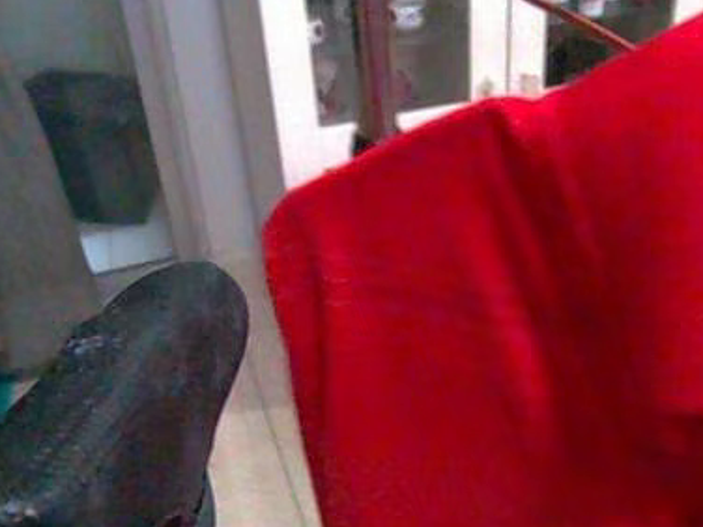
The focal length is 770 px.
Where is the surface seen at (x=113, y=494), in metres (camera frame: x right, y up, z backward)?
(-0.020, -0.019, -0.066)

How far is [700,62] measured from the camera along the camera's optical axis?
0.570ft

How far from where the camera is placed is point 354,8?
37.7 centimetres

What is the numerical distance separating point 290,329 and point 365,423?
49mm

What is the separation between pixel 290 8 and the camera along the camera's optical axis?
946 mm

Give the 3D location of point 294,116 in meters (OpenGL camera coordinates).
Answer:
(-0.073, 0.190, -0.996)

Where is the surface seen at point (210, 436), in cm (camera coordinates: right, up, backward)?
(-1.6, -2.0, -8.7)

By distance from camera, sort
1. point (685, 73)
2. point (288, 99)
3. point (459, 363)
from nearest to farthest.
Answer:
point (685, 73) < point (459, 363) < point (288, 99)

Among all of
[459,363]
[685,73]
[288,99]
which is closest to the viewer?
[685,73]

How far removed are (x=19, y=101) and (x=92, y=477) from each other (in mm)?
1220

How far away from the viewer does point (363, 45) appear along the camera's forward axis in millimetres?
385

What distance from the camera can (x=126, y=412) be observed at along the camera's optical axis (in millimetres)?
69

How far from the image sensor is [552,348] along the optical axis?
0.811 feet

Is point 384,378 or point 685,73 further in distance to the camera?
point 384,378

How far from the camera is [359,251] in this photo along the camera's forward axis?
27.6 centimetres

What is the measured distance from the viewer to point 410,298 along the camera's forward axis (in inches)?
10.77

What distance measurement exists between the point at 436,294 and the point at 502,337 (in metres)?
0.03

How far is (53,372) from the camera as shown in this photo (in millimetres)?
73

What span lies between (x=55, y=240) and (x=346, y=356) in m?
1.07

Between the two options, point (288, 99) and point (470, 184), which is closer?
point (470, 184)

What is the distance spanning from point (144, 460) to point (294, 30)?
0.94 m

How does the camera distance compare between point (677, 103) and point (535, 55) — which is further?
point (535, 55)

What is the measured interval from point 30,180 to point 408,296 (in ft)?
3.49
